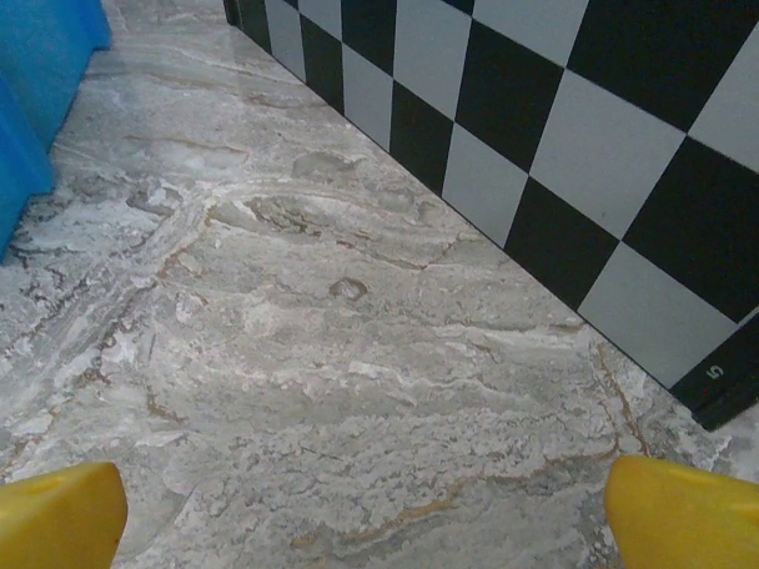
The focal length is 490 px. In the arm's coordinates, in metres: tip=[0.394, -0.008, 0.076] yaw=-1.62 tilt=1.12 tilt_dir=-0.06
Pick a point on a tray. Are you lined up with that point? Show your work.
Tray: pixel (10, 112)
Where the gripper would land if lowered vertically: (364, 552)
Offset right in the image ≈ -0.137 m
Offset up in the image ≈ 0.147 m
Image right, in the arm's axes = (cos(yaw), sin(yaw)) = (cos(-1.62), sin(-1.62)) = (-0.049, -0.999)
Image up, in the arm's axes = (-sin(yaw), cos(yaw)) = (0.999, -0.049)
Move = offset right * image right + offset up * image up = -0.137 * (-0.049, -0.999) + 0.147 * (0.999, -0.049) = (0.154, 0.130) m
Target = tip + move = (0.394, -0.008) + (0.154, 0.130) = (0.548, 0.122) m
Distance to move = sqrt(0.154^2 + 0.130^2) = 0.202 m
Lined up (within 0.02 m)? 0.202 >= 0.02, so no
